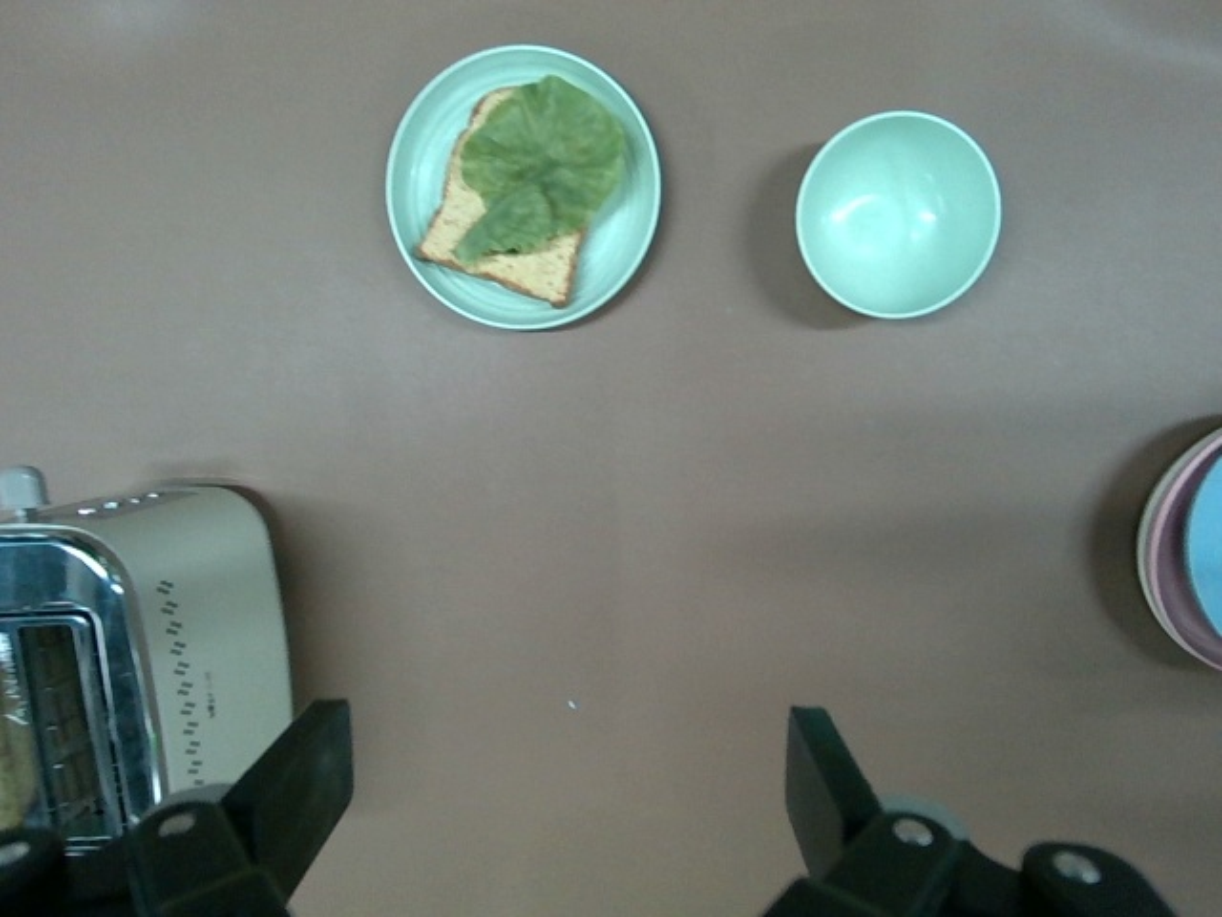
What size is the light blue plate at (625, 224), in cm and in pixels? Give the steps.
True size ≈ 20.0 cm
Edges: (524, 46), (524, 329)
Size in the image = 329 − 46 = 283 px
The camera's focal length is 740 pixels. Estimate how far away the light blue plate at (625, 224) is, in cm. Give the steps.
Distance from the camera = focal length × true size / size in the image = 740 × 20.0 / 283 = 52.3 cm
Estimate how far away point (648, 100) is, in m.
0.54
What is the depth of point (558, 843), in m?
0.62
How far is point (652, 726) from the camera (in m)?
0.60
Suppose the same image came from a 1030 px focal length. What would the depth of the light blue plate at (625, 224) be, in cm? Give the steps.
Distance from the camera = focal length × true size / size in the image = 1030 × 20.0 / 283 = 72.8 cm
